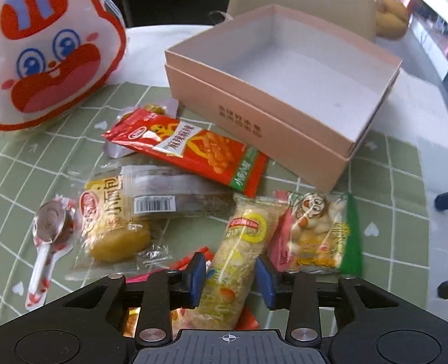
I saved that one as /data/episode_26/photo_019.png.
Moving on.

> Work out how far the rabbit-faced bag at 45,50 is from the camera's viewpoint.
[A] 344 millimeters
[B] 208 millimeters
[B] 208 millimeters
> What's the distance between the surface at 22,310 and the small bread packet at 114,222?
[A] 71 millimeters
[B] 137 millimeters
[B] 137 millimeters
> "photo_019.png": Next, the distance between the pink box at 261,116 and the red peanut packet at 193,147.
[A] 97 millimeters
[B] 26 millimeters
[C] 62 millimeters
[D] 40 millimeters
[C] 62 millimeters
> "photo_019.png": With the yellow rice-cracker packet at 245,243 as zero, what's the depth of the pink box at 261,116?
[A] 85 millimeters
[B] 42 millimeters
[B] 42 millimeters
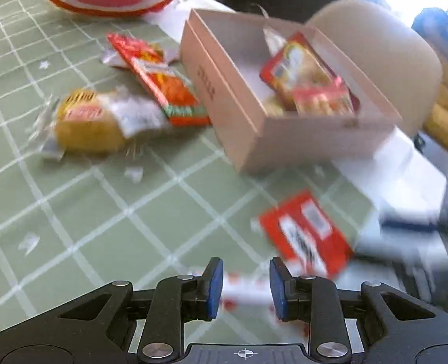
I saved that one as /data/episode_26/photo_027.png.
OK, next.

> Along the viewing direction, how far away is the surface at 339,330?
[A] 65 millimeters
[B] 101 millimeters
[A] 65 millimeters
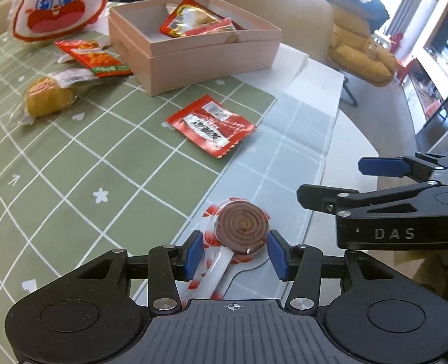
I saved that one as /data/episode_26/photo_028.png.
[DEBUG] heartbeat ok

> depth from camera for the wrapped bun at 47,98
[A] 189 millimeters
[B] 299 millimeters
[A] 189 millimeters
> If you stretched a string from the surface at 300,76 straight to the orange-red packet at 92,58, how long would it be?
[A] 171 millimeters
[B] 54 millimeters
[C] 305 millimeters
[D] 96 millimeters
[C] 305 millimeters
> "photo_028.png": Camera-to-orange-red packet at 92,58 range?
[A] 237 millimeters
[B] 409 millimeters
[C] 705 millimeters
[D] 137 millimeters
[A] 237 millimeters
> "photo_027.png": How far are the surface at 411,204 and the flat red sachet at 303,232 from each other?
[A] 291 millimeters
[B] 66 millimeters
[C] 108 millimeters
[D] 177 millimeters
[D] 177 millimeters
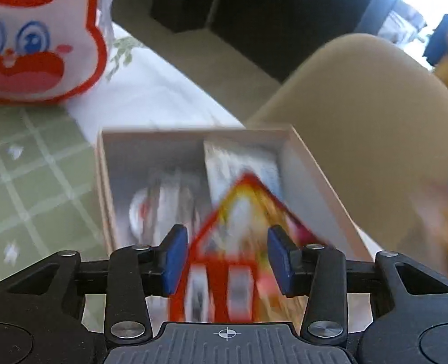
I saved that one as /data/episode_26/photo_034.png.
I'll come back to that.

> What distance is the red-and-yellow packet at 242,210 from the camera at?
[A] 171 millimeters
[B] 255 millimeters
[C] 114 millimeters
[B] 255 millimeters
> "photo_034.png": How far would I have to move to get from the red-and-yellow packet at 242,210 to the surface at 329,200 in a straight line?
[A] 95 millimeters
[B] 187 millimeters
[A] 95 millimeters
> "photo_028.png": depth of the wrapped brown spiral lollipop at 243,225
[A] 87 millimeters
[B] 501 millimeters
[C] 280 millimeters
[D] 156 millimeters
[D] 156 millimeters
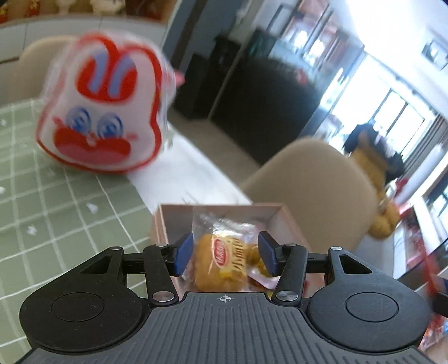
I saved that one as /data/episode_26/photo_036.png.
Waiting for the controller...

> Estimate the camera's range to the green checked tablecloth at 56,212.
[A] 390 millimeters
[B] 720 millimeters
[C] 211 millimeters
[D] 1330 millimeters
[C] 211 millimeters
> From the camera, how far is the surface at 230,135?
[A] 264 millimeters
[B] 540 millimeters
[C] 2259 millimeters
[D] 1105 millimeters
[C] 2259 millimeters
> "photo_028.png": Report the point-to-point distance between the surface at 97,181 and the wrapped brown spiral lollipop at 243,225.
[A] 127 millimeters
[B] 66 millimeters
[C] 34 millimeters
[A] 127 millimeters
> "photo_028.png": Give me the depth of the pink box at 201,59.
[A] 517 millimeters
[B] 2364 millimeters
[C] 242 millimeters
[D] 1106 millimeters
[C] 242 millimeters
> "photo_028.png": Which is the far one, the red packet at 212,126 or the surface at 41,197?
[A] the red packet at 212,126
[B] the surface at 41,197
[A] the red packet at 212,126
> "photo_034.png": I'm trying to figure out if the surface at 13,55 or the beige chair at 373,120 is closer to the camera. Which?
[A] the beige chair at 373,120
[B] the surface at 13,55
[B] the surface at 13,55
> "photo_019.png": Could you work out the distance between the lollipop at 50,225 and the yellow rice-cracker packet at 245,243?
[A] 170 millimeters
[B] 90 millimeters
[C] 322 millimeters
[A] 170 millimeters
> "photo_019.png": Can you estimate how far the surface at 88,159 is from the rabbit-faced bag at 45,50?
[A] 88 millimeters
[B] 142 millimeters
[B] 142 millimeters
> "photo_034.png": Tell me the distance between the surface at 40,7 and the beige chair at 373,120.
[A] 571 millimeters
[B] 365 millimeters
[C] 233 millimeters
[A] 571 millimeters
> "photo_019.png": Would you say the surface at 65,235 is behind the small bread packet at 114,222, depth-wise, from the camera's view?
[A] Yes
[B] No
[A] Yes
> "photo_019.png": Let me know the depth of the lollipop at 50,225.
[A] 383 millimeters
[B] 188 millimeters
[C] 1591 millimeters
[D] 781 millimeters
[B] 188 millimeters
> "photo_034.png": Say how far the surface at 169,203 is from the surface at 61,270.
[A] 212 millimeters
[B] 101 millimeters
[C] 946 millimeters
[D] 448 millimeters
[A] 212 millimeters
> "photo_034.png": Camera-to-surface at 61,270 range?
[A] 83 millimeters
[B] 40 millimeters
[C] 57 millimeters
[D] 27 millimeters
[A] 83 millimeters
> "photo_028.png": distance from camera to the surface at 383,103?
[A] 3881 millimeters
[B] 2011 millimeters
[B] 2011 millimeters
